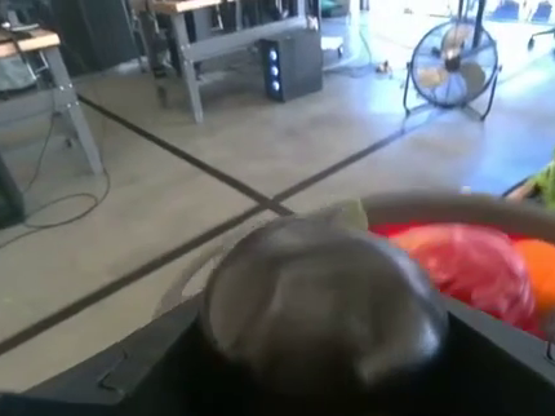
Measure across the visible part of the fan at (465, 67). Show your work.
Actual span ≈ 58.5 cm
Opposite edges: (409, 64), (499, 70)
Span in pixels = √((499 − 409)² + (70 − 64)²) = 90 px
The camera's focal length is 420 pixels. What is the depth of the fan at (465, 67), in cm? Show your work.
Distance from the camera = focal length × actual span ÷ span in pixels = 420 × 58.5 ÷ 90 = 273.0 cm
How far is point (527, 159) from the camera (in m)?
2.29
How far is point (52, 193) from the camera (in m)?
2.54
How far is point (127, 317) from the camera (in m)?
1.65
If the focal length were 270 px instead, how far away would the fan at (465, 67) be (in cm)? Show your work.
Distance from the camera = focal length × actual span ÷ span in pixels = 270 × 58.5 ÷ 90 = 175.5 cm
